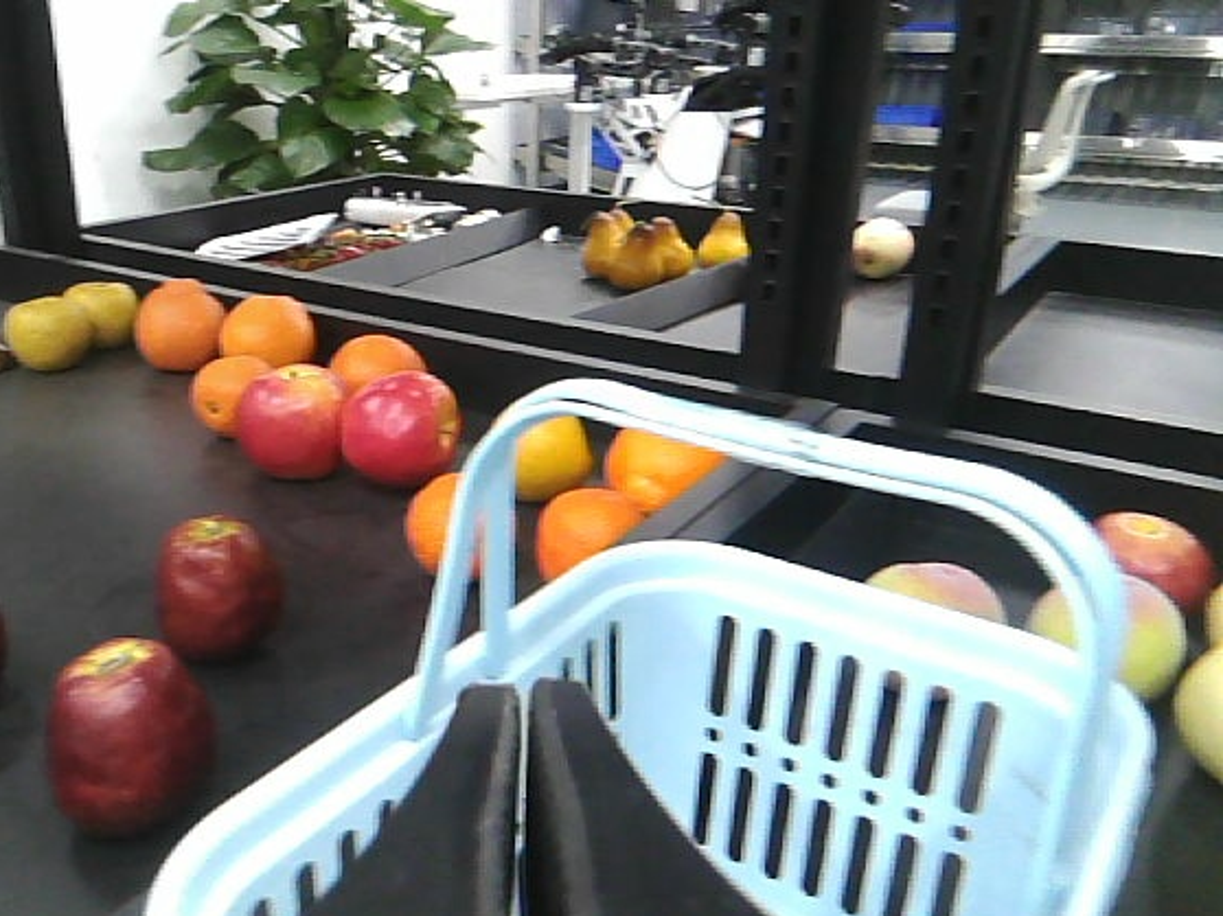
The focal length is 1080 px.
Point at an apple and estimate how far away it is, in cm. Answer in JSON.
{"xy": [130, 733], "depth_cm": 47.2}
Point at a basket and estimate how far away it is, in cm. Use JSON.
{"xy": [972, 750], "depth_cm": 40.9}
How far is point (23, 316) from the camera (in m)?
1.136
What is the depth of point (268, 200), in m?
1.821
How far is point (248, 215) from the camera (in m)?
1.794
